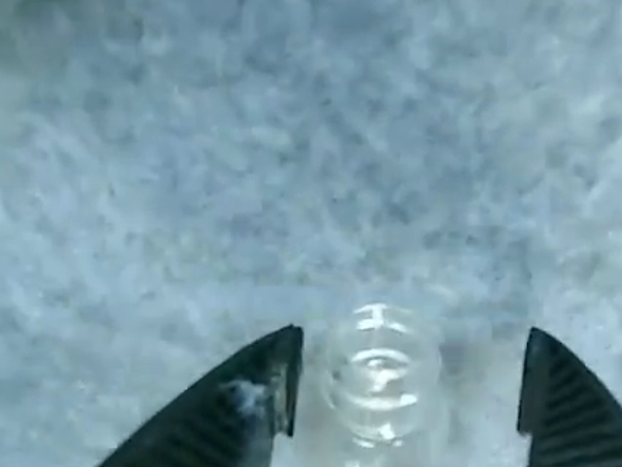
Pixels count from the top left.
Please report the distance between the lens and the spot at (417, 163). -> 10.9 centimeters
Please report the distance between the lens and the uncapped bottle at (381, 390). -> 13.2 centimeters
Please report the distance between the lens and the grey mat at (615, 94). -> 9.8 centimeters
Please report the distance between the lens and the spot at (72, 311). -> 14.1 centimeters
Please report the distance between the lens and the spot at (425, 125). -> 10.6 centimeters
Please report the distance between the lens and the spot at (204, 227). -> 12.4 centimeters
